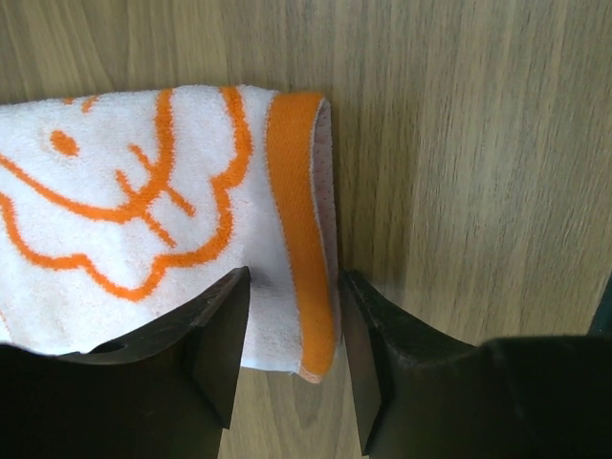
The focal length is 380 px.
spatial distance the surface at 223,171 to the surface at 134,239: 5.6 cm
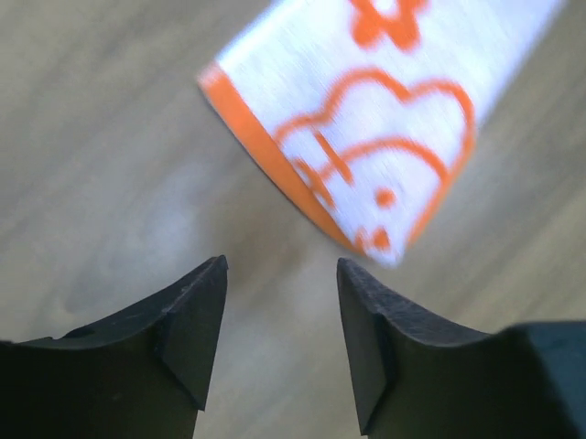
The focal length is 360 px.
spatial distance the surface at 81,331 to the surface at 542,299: 26.1 cm
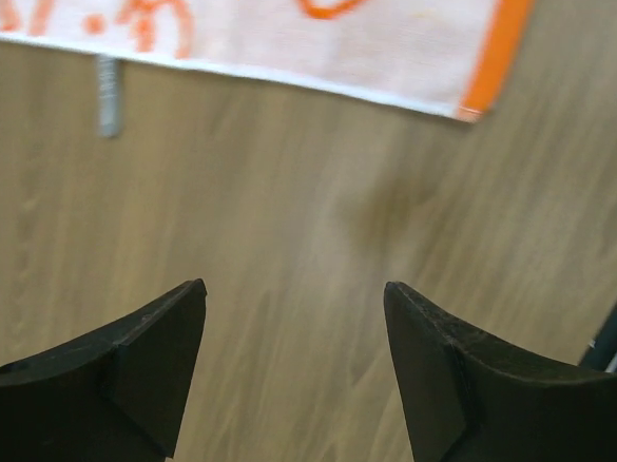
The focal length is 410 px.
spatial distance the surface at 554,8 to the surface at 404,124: 8.3 cm
